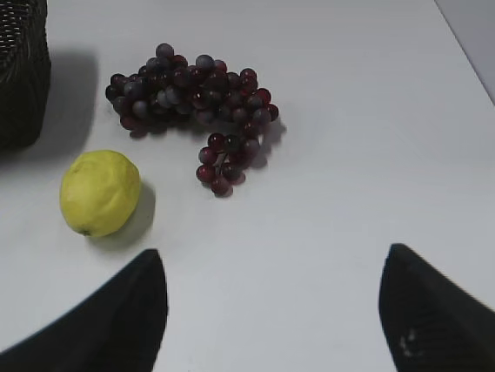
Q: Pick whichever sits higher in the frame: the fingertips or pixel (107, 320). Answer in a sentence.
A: The fingertips are higher in the frame.
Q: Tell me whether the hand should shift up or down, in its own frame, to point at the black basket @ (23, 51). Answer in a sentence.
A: In the gripper's frame, pointing straight at the black basket @ (23, 51) requires the gripper to move up.
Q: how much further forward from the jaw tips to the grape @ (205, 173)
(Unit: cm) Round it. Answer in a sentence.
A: The along-axis distance from the fingertips to the grape @ (205, 173) works out to 27 centimeters.
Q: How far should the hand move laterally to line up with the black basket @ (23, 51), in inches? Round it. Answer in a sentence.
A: The side offset from the fingertips to the black basket @ (23, 51) works out to 9 inches to the left.
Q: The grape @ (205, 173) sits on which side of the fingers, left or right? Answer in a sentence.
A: With the gripper as reference, the grape @ (205, 173) sits to the left.
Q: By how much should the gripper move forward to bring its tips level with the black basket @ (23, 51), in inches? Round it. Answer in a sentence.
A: The approach depth from the fingertips to the black basket @ (23, 51) is about 12 inches.
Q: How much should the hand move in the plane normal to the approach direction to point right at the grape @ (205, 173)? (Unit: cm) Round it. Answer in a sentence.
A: To line the gripper up with the grape @ (205, 173) in its own frame, it should move 6 centimeters to the left and 7 centimeters down.
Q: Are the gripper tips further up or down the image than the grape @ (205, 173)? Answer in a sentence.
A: The gripper tips are further down in the image.
